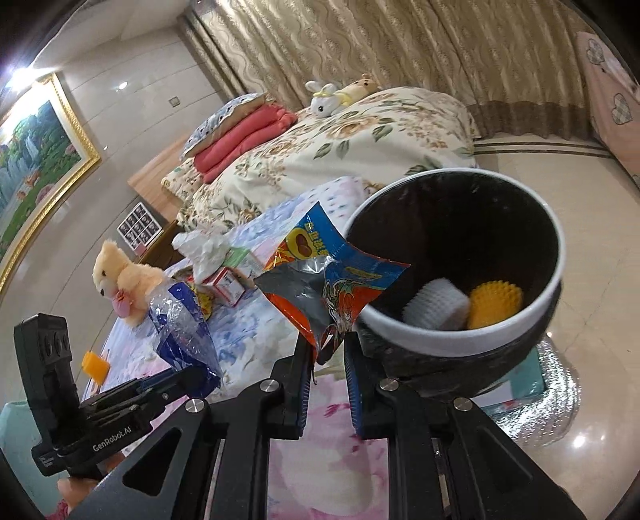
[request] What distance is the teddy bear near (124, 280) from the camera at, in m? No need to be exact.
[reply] approx. 0.40 m
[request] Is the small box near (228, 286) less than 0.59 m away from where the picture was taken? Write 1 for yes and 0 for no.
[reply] 1
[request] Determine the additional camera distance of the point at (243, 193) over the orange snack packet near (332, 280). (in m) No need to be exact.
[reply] approx. 0.85 m
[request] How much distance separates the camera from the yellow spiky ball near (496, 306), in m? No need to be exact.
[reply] approx. 0.21 m
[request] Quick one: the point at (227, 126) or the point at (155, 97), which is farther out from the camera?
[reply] the point at (155, 97)
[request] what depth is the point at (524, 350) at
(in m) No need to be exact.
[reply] approx. 0.12 m
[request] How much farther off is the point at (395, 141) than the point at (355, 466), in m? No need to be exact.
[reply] approx. 0.42 m
